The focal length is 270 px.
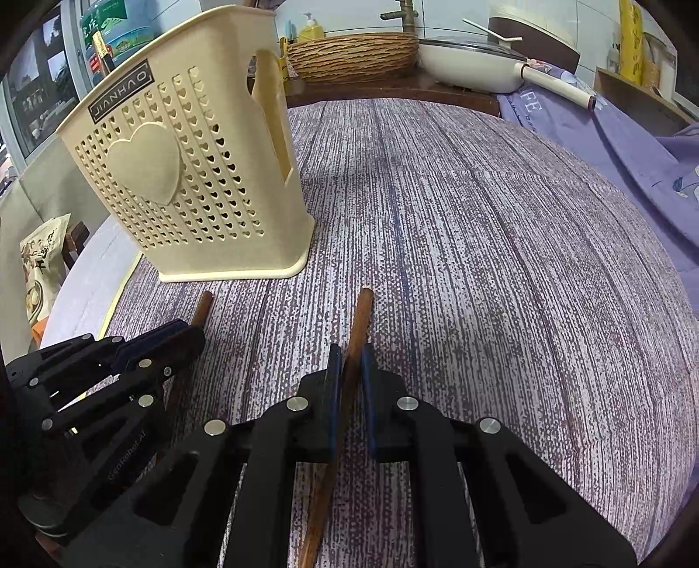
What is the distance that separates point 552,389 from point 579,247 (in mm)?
126

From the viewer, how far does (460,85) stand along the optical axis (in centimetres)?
46.0

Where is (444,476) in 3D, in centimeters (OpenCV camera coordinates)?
(2.3, 4.6, 4.8)

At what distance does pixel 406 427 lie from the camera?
0.235 ft

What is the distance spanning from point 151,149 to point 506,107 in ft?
2.10

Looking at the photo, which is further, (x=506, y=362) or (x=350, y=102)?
(x=350, y=102)

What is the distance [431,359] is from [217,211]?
5.34 inches

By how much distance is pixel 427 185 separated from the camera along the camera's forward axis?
0.21m

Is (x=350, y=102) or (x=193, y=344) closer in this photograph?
(x=193, y=344)

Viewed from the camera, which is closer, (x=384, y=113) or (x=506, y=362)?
(x=506, y=362)

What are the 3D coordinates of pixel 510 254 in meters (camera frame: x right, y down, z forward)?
(0.109, -0.018, 0.158)

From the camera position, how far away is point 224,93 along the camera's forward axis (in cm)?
7.8

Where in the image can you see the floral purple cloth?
(612, 144)

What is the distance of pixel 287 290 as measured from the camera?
0.16 meters

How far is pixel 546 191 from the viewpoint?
201 mm

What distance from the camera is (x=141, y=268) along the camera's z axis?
200 mm

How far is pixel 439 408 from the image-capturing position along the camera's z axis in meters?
0.11

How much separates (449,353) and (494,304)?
4.2 centimetres
